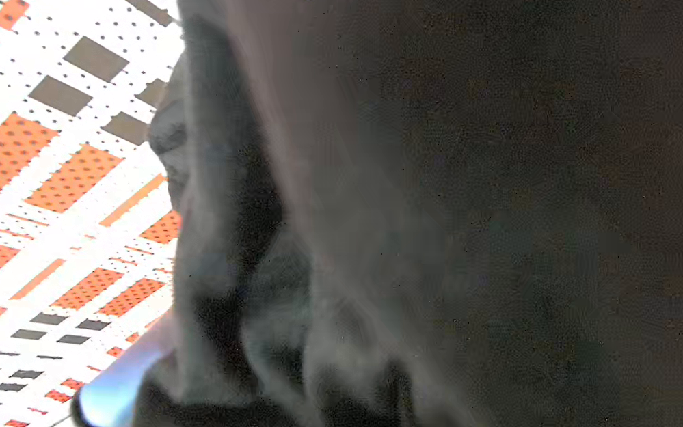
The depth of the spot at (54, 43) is 9.3 in.
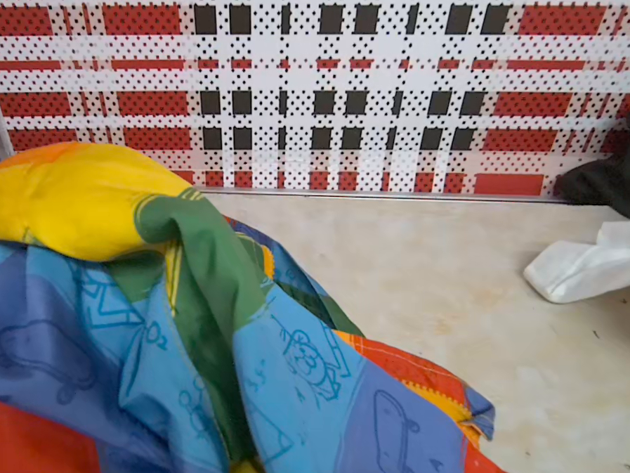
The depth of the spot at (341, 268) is 14.5 in.
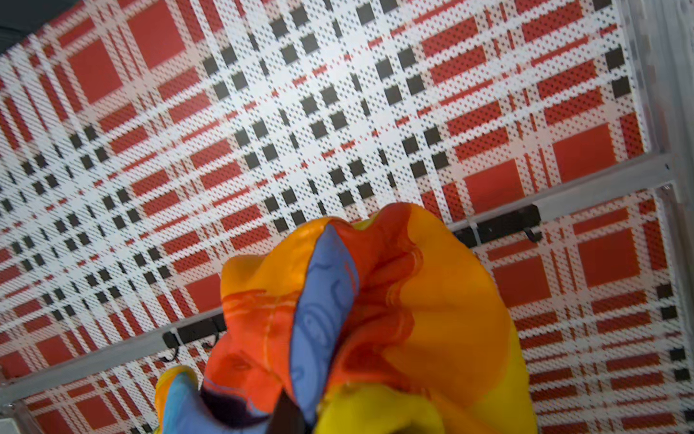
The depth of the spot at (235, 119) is 17.6 in.
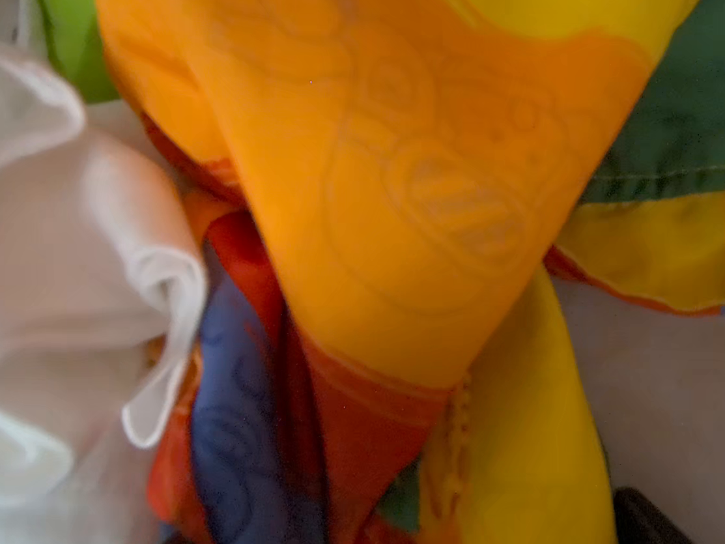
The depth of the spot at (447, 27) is 2.7 in.
